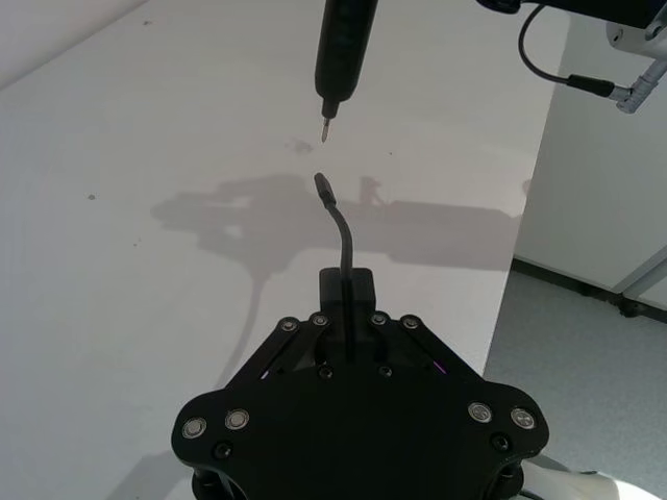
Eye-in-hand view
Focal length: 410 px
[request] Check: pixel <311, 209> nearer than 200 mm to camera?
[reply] no
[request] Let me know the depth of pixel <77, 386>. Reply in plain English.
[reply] Depth: 289 mm.
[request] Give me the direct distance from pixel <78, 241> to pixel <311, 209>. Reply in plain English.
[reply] It comes to 210 mm.
